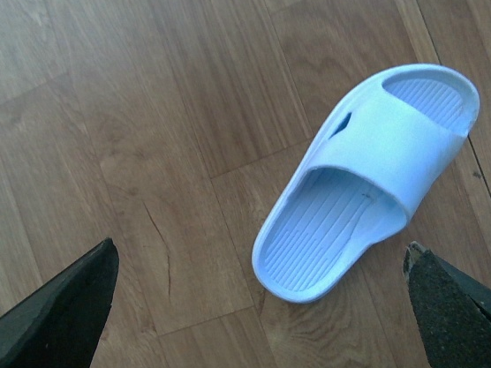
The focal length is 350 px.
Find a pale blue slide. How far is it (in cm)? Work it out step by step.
Position in the image: (394, 133)
Opposite edges: (278, 296), (441, 66)
Span in the image = sqrt((441 - 278)^2 + (296 - 66)^2) = 282 px
Real span ≈ 23.3 cm
Depth = focal length * real span / span in the image = 350 * 23.3 / 282 = 28.9 cm
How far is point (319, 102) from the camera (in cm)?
32.2
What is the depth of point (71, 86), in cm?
36.3
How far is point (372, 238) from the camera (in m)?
0.29
